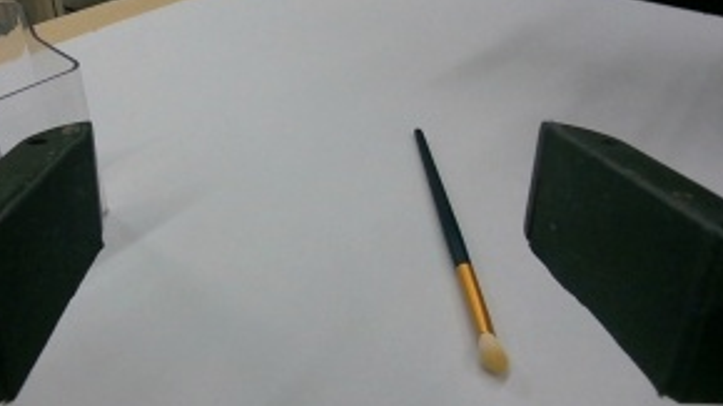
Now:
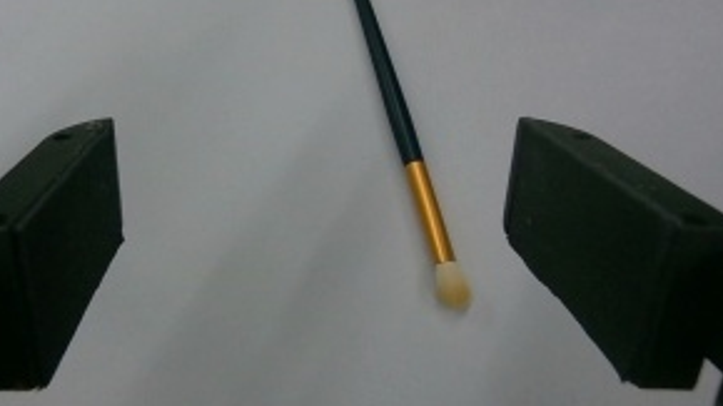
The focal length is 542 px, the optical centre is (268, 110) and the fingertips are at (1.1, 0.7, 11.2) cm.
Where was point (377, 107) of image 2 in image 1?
[435, 229]
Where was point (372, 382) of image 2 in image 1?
out of view
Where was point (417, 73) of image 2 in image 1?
[471, 214]
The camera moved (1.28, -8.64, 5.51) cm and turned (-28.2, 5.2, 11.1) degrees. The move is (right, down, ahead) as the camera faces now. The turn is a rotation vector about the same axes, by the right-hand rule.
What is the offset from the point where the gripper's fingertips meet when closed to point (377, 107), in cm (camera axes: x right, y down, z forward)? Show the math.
Same point in image 1: (435, 229)
Lens distortion: small
With the camera's turn undone = (435, 229) rotated by (28.2, -5.2, -11.1) degrees = (379, -72)
Shift in y = -72 - 107 = -179 px
Pixels from centre = -72 - 110 = -182 px
Depth = (focal length * move down - pixels from centre * move ahead) / shift = (542 * (-8.64) - (-182) * 5.51) / (-179) = (-4682.88 - (-1002.82)) / (-179) = -3680.06 / (-179) = 20.6 cm
Right of the camera = (x - centre x) * depth / focal length = (377 - 268) * 20.6 / 542 = 4.1 cm
Down from the camera = (y - centre y) * depth / focal length = (107 - 110) * 20.6 / 542 = -0.1 cm
From the fingertips = (right, down, depth) - fingertips = (4.1, -0.1, 20.6) - (1.1, 0.7, 11.2) = (3.0, -0.8, 9.4) cm
Would closing now pinch that exact spot? no
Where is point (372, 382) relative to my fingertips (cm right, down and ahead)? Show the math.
Same point in image 1: out of view, so can't triangulate
Depth ~ 16.2 cm
Right of the camera = (x - centre x) * depth / focal length = (372 - 268) * 16.2 / 542 = 3.1 cm
Down from the camera = (y - centre y) * depth / focal length = (382 - 110) * 16.2 / 542 = 8.1 cm
From the fingertips = (right, down, depth) - fingertips = (3.1, 8.1, 16.2) - (1.1, 0.7, 11.2) = (2.0, 7.4, 5.0) cm
Would closing now pinch that exact spot? no
